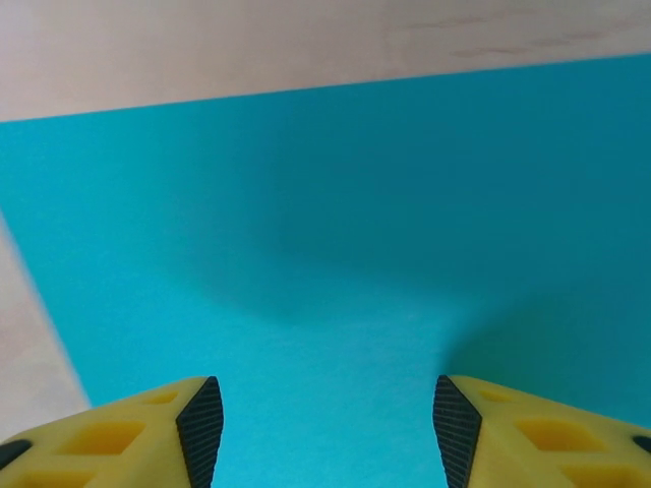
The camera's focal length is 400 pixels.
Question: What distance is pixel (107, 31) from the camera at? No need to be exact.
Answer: about 85 mm

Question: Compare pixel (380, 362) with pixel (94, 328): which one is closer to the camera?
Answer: pixel (380, 362)

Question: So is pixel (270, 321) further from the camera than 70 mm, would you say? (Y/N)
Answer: Y

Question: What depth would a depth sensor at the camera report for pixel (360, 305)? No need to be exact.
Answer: about 94 mm

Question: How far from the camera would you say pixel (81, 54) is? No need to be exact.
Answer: about 90 mm

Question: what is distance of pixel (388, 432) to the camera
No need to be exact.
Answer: about 110 mm

